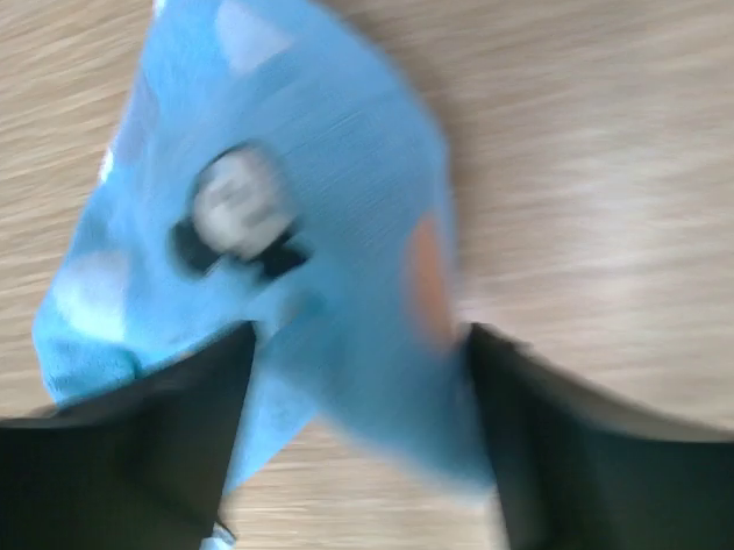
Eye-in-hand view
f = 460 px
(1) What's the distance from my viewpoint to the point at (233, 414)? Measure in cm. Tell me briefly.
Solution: Somewhere near 12.7 cm.
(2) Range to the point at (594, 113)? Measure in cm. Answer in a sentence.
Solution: It's 17.4 cm away.
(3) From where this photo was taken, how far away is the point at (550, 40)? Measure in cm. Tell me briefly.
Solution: Depth: 16.9 cm.
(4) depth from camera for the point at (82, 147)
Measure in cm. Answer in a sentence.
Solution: The point at (82, 147) sits about 22.4 cm away.
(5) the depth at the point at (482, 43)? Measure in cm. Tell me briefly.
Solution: Around 17.4 cm.
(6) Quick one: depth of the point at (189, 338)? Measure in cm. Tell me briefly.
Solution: Roughly 18.1 cm.
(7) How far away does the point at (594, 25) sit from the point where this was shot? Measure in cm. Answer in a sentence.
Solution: It's about 16.5 cm away.
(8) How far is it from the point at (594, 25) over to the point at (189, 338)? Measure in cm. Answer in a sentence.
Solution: It's about 19.4 cm.
